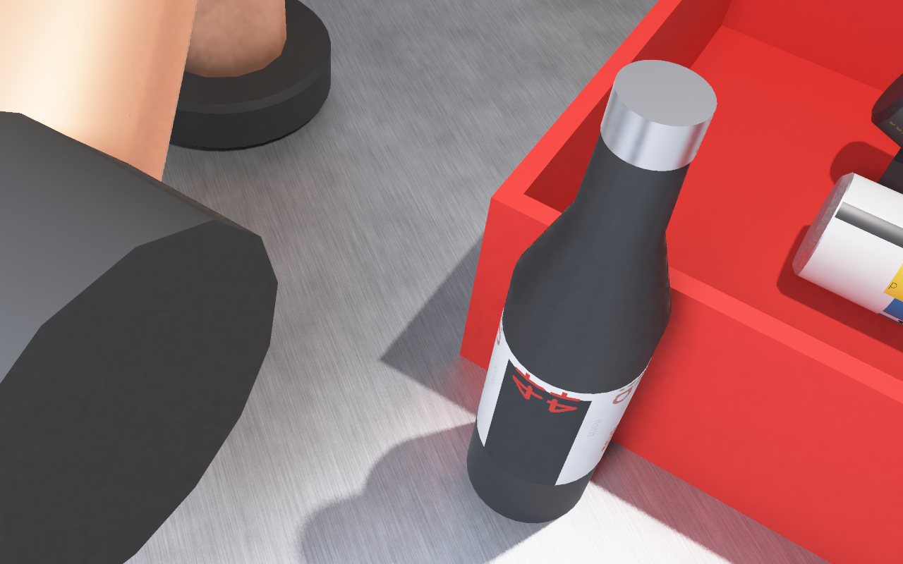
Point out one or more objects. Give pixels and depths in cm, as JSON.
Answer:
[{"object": "bottle", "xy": [588, 302], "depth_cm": 29.4}]

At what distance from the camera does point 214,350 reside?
0.222m

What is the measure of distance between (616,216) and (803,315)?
0.283 m

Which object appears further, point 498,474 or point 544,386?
point 498,474

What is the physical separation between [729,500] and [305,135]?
1.096ft

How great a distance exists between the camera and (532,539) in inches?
15.97

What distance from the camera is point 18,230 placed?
0.562 feet

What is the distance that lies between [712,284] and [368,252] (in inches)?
7.98

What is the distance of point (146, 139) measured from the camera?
23.9 centimetres

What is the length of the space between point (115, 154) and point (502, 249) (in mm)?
202

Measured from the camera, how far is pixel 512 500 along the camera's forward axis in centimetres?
39.7

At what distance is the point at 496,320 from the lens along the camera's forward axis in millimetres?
430

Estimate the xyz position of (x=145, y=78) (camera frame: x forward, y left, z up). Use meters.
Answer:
(0.240, 0.084, 0.056)

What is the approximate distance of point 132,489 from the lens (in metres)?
0.218

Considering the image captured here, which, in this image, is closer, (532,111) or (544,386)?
(544,386)

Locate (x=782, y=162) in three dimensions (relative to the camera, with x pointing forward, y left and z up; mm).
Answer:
(592, -225, 81)

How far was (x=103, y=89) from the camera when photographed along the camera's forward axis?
0.226 m

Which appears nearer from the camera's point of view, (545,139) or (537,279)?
(537,279)
